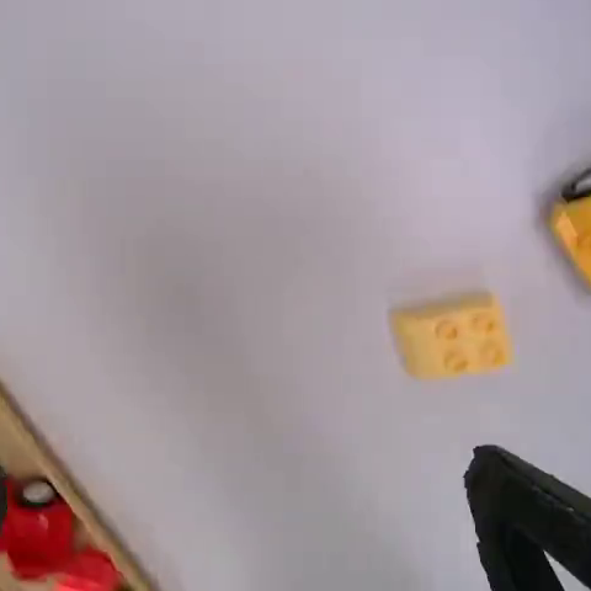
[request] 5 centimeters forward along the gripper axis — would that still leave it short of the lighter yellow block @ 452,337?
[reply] yep
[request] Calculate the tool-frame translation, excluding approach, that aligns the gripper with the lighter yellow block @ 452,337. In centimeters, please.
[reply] 10.2 centimeters to the right, 4.3 centimeters down
